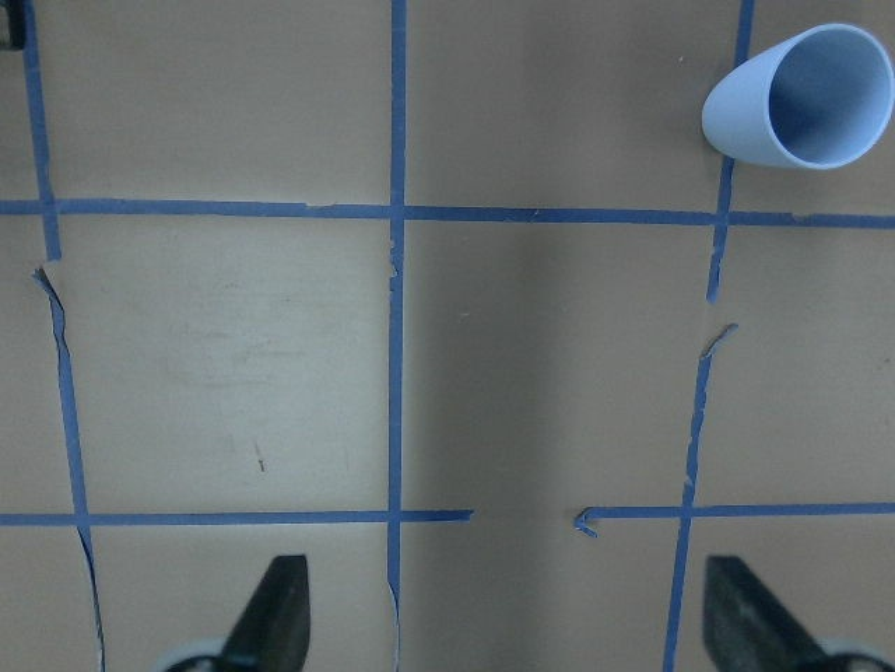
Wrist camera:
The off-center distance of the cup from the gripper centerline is 0.224 meters right.
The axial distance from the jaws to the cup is 0.299 meters.
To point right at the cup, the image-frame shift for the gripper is up.
